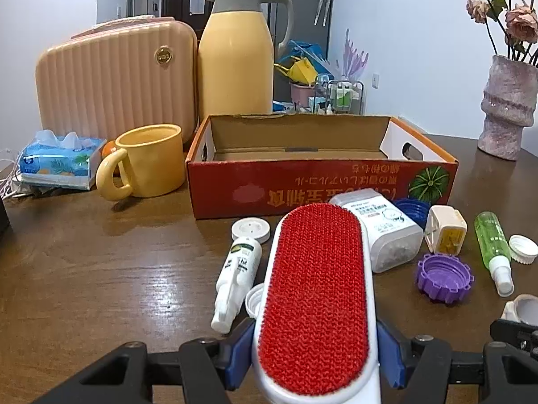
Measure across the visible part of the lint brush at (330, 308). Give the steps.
Real size ≈ 5.0 cm
Opposite edges: (258, 313), (374, 306)
Size in pixels = sqrt((374 - 258)^2 + (313 - 306)^2) = 116 px
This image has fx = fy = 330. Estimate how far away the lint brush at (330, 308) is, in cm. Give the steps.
Depth = focal length * real size / size in pixels = 330 * 5.0 / 116 = 14.2 cm
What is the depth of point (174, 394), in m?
0.187
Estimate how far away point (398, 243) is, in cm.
30.0
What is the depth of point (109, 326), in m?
0.226
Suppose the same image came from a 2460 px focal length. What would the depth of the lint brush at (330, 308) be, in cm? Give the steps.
Depth = focal length * real size / size in pixels = 2460 * 5.0 / 116 = 106.0 cm
